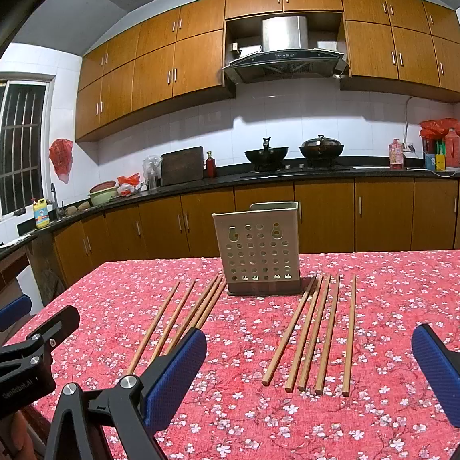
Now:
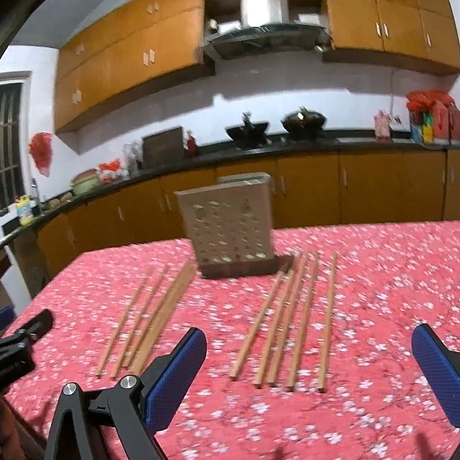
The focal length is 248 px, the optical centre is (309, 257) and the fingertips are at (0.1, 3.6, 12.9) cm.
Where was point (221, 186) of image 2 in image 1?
[254, 209]
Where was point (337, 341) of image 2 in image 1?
[358, 354]
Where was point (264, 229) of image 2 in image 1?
[292, 252]
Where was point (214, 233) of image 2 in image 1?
[245, 254]
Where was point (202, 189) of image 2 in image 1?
[237, 212]
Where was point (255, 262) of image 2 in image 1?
[282, 283]
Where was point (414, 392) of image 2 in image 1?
[427, 397]
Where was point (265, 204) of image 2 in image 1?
[294, 229]
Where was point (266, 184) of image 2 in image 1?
[296, 210]
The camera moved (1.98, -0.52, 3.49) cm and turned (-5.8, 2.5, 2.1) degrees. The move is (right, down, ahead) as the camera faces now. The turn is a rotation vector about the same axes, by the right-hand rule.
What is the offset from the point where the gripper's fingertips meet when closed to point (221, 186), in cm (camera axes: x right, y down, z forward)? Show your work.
In image 1: (254, 209)
Lens distortion: too large to triangulate
Depth ≈ 30.8 cm
Right of the camera ≈ -11.8 cm
Down from the camera ≈ -9.5 cm
From the fingertips = (right, down, depth) − fingertips = (-11.8, -9.5, 30.8) − (0.1, 3.6, 12.9) = (-11.9, -13.1, 17.9) cm
Between the fingers? no
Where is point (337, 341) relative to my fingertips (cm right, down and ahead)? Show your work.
In image 1: (358, 354)
Lens distortion: too large to triangulate
Depth ≈ 24.5 cm
Right of the camera ≈ 2.8 cm
Down from the camera ≈ 8.8 cm
From the fingertips = (right, down, depth) − fingertips = (2.8, 8.8, 24.5) − (0.1, 3.6, 12.9) = (2.7, 5.2, 11.6) cm
Between the fingers? no
